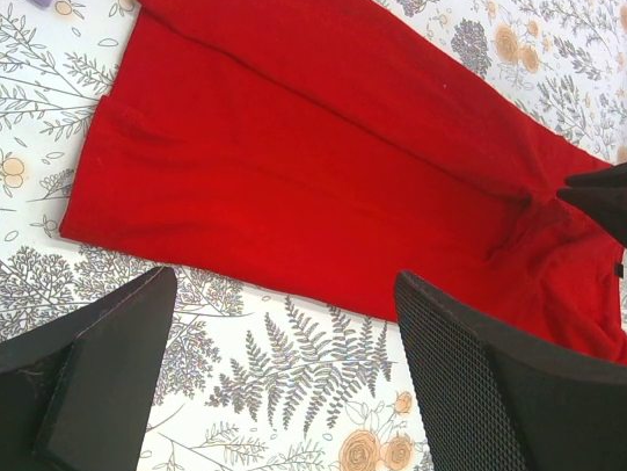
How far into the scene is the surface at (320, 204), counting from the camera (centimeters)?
33.8 centimeters
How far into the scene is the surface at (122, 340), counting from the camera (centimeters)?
10.2 centimeters
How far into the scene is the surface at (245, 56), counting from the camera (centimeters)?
30.7 centimeters
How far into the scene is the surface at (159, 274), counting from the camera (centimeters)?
13.4 centimeters
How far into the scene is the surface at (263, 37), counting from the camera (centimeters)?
31.6 centimeters
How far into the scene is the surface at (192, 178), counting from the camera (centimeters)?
28.2 centimeters
